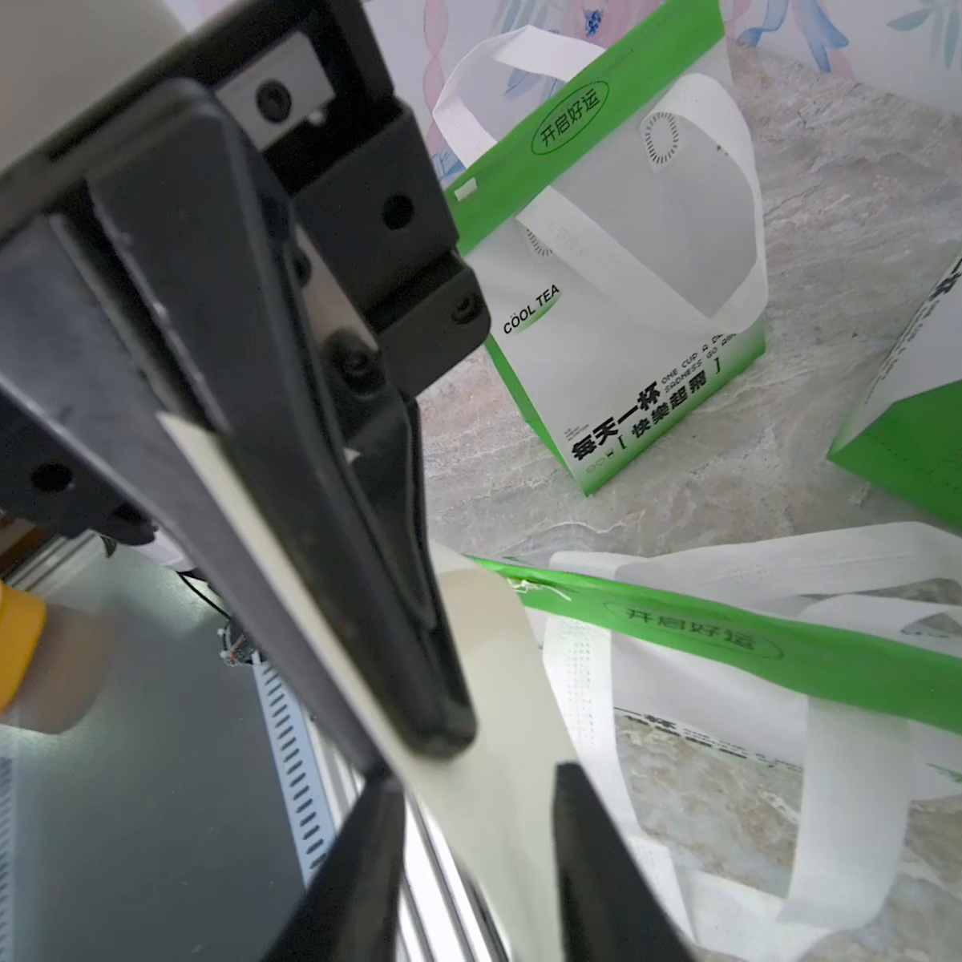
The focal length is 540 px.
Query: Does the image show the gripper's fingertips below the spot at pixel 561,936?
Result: no
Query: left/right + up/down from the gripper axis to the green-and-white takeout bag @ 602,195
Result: right by 6 centimetres and up by 9 centimetres
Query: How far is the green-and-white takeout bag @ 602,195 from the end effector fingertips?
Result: approximately 32 centimetres
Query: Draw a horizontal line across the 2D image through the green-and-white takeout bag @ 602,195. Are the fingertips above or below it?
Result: below
